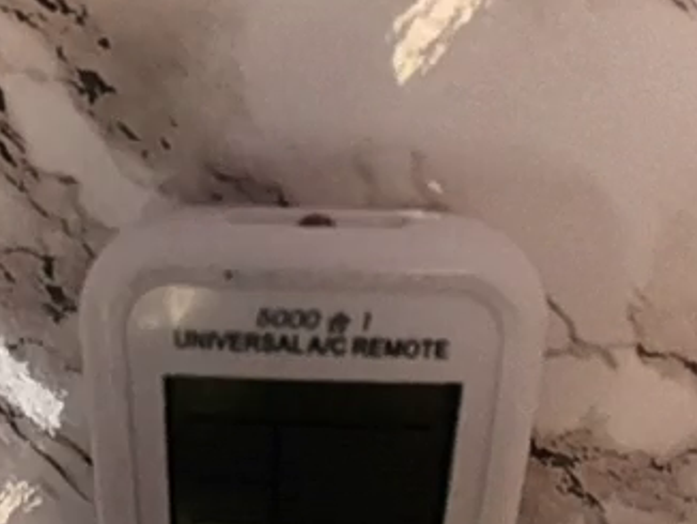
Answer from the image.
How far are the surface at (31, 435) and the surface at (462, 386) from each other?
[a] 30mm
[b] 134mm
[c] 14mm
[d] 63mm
[d] 63mm
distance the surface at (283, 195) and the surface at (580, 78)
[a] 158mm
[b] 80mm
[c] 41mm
[c] 41mm
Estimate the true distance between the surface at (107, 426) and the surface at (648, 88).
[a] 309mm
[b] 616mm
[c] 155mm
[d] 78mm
[d] 78mm
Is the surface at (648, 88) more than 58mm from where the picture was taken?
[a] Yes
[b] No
[a] Yes
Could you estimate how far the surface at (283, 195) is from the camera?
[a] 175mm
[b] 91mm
[b] 91mm
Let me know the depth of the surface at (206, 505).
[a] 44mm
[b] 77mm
[b] 77mm
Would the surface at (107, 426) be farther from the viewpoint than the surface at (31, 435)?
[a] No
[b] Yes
[a] No
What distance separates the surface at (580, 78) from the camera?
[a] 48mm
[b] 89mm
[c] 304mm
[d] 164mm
[b] 89mm
